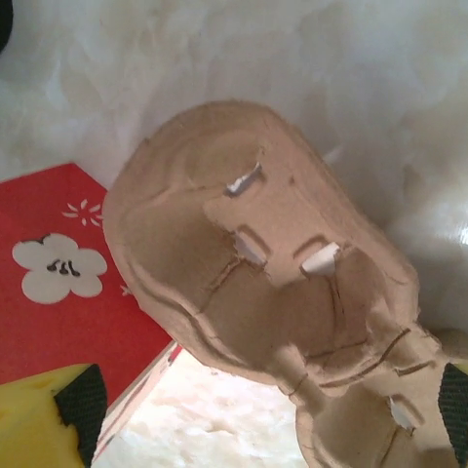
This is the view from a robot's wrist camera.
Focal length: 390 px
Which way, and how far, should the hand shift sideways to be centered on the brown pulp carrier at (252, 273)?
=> 0.9 cm to the left
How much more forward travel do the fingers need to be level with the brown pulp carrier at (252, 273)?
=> 8.3 cm
